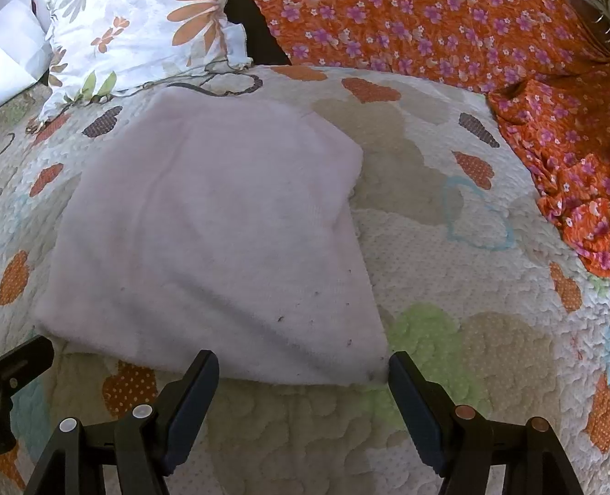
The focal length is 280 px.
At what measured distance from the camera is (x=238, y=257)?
0.14m

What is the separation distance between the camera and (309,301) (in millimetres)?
124

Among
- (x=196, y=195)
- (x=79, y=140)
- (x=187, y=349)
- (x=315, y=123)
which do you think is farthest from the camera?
(x=79, y=140)

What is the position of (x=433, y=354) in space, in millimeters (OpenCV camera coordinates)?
(82, 66, 157)

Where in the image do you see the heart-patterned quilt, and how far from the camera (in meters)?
[467, 330], 0.168 meters

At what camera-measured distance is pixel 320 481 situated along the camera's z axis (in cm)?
10.7

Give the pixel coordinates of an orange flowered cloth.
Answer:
[445, 18]

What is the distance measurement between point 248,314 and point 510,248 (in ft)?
0.81

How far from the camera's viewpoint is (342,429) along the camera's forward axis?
0.411 ft

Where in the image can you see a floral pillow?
[138, 27]

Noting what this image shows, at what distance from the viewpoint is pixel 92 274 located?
0.12m

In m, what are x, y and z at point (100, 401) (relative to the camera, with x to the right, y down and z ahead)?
(-0.123, 0.088, 0.116)

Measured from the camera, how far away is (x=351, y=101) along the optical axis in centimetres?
32.7

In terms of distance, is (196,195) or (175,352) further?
(196,195)

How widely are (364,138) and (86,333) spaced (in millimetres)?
297

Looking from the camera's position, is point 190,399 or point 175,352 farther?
point 175,352

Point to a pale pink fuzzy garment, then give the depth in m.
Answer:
(216, 246), 0.140 m

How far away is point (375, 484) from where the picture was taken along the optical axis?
106 millimetres

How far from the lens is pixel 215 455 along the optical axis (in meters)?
0.11

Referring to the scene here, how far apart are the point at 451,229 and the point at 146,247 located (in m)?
0.23

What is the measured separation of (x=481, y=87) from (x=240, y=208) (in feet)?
1.88
